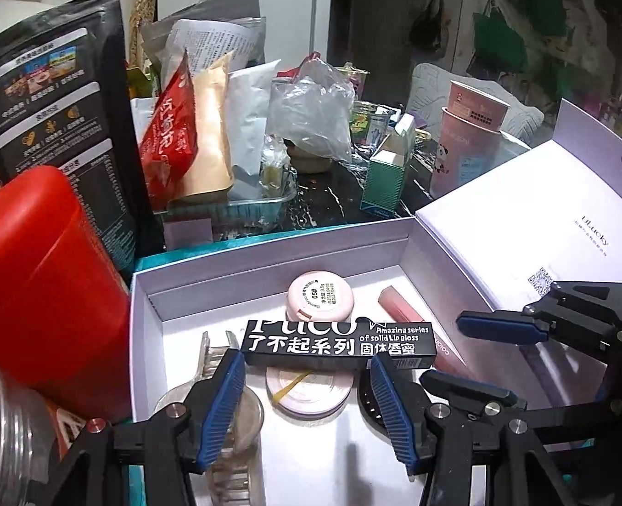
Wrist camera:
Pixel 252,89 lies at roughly 248 mm from the camera.
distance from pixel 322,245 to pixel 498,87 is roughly 698 mm
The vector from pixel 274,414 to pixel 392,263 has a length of 166 mm.
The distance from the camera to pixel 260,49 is 372 mm.
